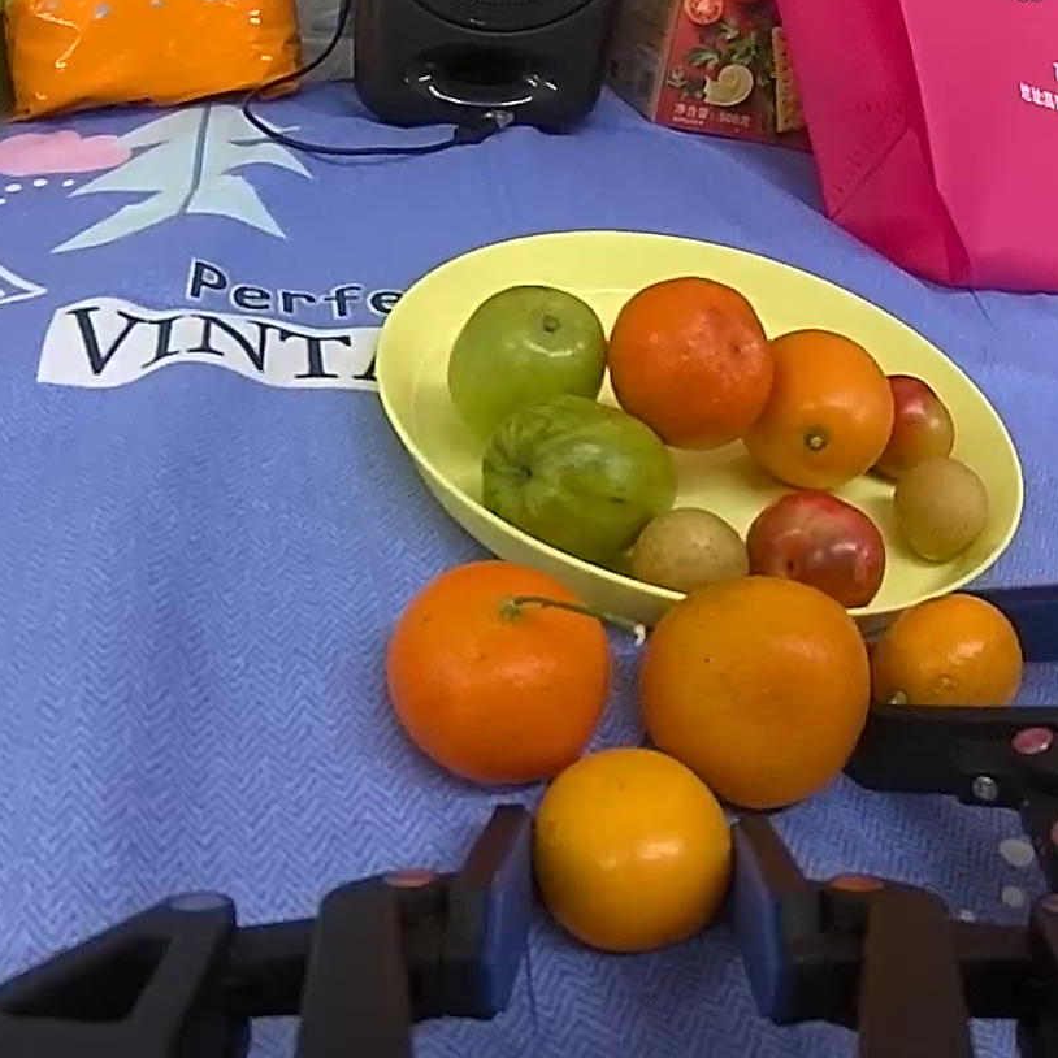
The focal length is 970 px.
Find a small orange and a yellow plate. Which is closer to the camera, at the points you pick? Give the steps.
Small orange: pixel (633, 846), depth ~ 14.1 cm
Yellow plate: pixel (426, 424), depth ~ 23.9 cm
Compare the depths: 14.1 < 23.9
Closer: small orange
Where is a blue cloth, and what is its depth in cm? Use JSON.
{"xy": [11, 658], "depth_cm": 16.7}
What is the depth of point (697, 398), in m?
0.23
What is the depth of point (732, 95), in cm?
46.2
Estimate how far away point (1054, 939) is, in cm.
8.7
